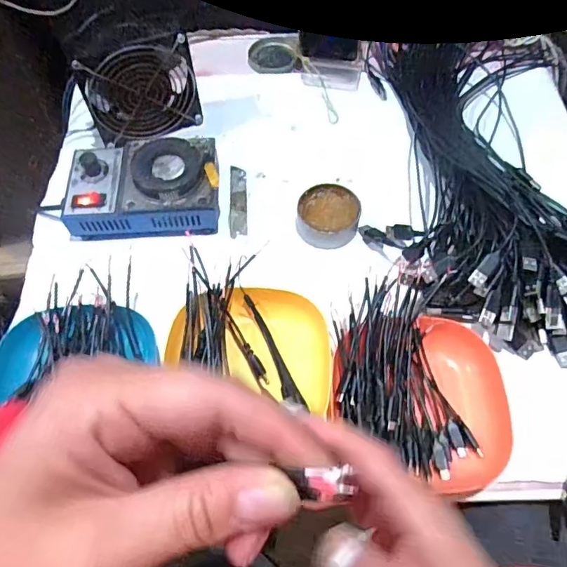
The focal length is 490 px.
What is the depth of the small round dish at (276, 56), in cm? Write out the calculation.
Opposite edges: (247, 56), (298, 56)
Real size ≈ 6.7 cm
Size in the image = 298 − 247 = 51 px
Distance = focal length × real size ÷ size in the image = 490 × 6.7 ÷ 51 = 64.4 cm
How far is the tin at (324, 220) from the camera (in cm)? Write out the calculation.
Opposite edges: (296, 216), (360, 216)
Real size ≈ 6.6 cm
Size in the image = 360 − 296 = 64 px
Distance = focal length × real size ÷ size in the image = 490 × 6.6 ÷ 64 = 50.5 cm
